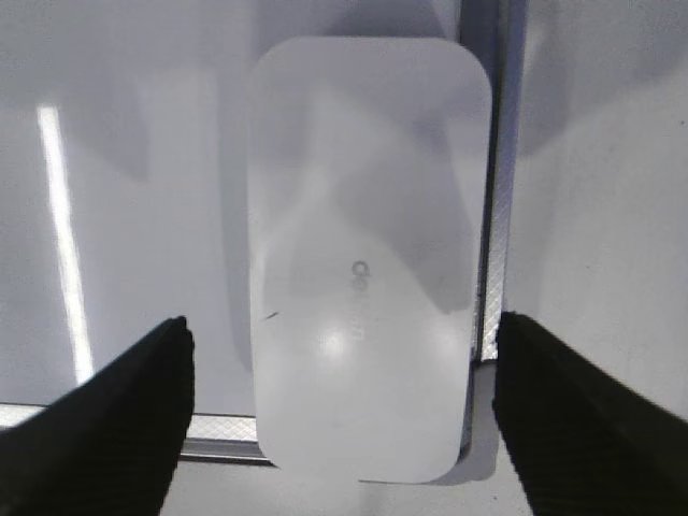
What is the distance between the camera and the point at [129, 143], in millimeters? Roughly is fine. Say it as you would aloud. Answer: one hundred seventy-nine millimetres
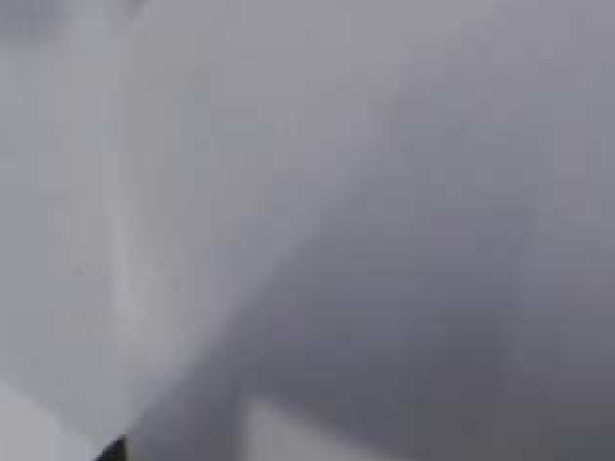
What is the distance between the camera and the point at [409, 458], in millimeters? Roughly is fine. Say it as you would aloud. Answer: ninety-one millimetres
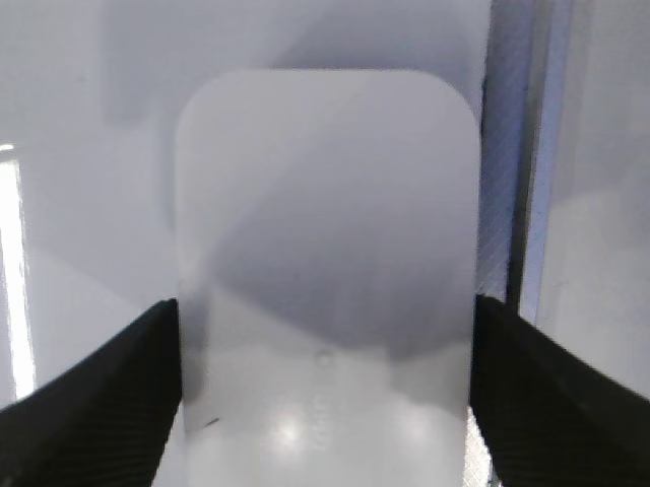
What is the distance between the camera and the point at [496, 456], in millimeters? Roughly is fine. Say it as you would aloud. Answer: one hundred three millimetres
